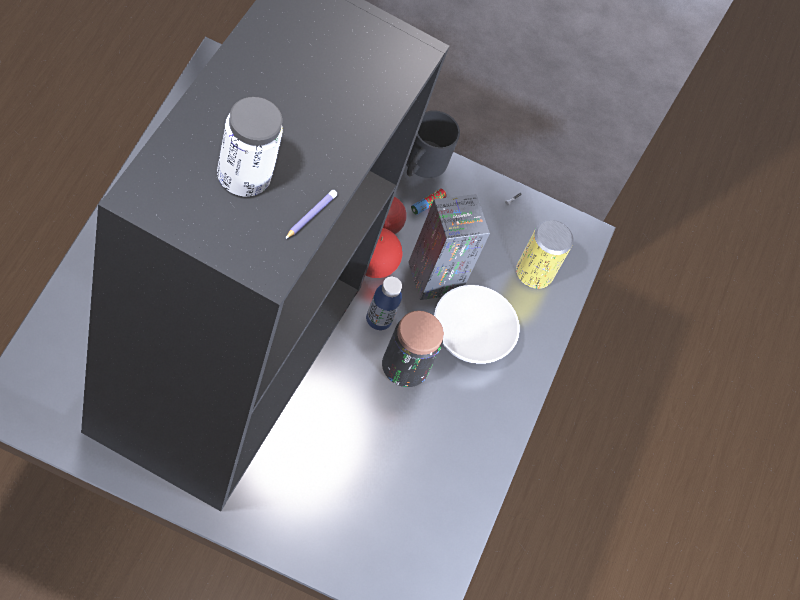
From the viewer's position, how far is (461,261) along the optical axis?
2.57 metres

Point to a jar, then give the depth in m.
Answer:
[250, 146], 1.826 m

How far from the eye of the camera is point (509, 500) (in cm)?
340.2

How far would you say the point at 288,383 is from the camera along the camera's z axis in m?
2.51

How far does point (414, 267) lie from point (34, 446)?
2.238 feet

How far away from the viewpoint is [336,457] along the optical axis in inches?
97.86

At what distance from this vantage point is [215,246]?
1876 mm

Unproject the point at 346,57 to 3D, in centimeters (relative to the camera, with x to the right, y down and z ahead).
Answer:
(-6.8, -30.9, 204.9)

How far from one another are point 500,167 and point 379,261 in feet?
2.57

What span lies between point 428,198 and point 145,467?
0.69 metres

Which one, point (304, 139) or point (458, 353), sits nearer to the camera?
point (304, 139)

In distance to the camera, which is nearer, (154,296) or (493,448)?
(154,296)

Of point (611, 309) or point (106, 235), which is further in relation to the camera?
point (611, 309)

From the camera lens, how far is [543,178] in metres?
3.29

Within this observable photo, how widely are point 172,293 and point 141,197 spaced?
13.3 cm

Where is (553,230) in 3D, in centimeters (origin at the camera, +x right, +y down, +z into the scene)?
(25.1, -11.3, 262.6)

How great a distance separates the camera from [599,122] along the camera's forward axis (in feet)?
10.13

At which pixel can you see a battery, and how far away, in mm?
[427,201], 2730 mm

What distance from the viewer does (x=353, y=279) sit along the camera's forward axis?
8.542 ft
